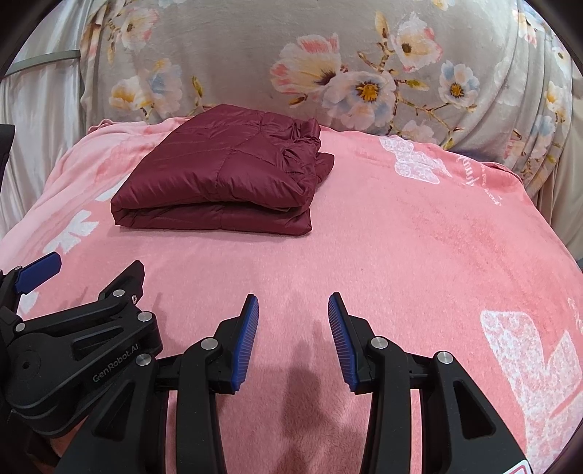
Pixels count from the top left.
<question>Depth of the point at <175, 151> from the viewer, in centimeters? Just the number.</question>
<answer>24.1</answer>
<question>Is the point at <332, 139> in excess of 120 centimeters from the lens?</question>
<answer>no</answer>
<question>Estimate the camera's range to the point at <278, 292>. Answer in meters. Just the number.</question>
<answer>0.182</answer>
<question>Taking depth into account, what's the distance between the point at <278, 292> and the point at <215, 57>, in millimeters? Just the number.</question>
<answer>609</answer>
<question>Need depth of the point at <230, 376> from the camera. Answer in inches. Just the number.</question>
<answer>2.5</answer>
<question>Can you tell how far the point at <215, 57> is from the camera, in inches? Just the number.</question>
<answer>16.2</answer>
